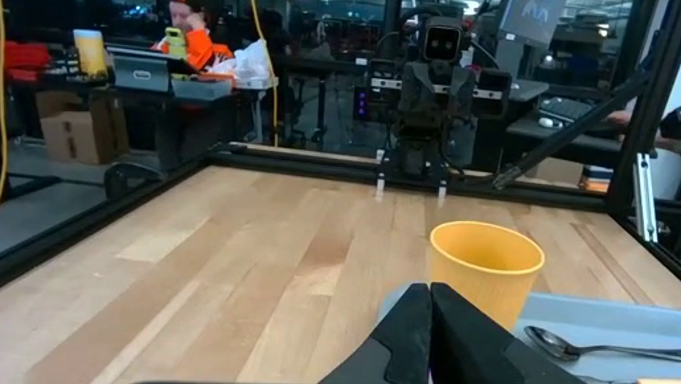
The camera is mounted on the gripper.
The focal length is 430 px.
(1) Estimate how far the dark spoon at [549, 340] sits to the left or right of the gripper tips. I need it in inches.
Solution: 5.1 in to the right.
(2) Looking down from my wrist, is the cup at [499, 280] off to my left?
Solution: no
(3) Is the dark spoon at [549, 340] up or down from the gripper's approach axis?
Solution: Down.
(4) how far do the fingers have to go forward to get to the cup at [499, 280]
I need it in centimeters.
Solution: Roughly 15.3 cm.
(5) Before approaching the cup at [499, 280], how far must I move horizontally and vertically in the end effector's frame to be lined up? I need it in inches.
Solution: 2.4 in to the right, 2.8 in down.
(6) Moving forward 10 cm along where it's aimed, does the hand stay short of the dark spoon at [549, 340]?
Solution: yes
